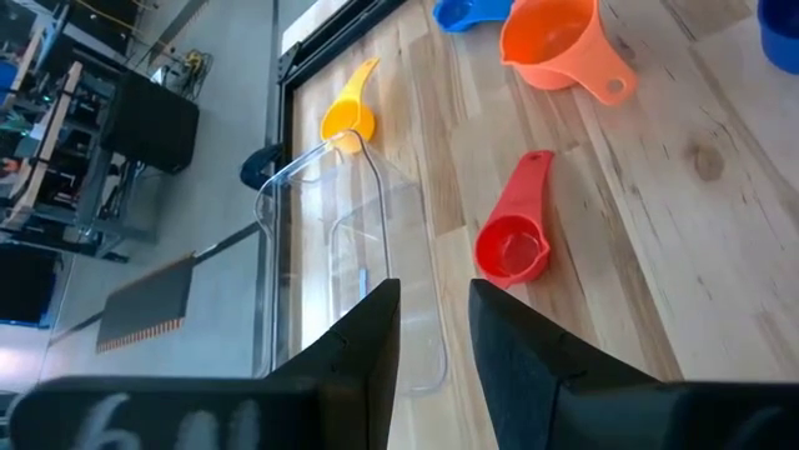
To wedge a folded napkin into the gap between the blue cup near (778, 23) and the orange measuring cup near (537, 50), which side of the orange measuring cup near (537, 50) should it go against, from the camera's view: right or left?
right
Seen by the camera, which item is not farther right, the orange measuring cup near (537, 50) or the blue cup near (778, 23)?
the orange measuring cup
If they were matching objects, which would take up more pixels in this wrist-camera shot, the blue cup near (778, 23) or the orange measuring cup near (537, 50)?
the blue cup
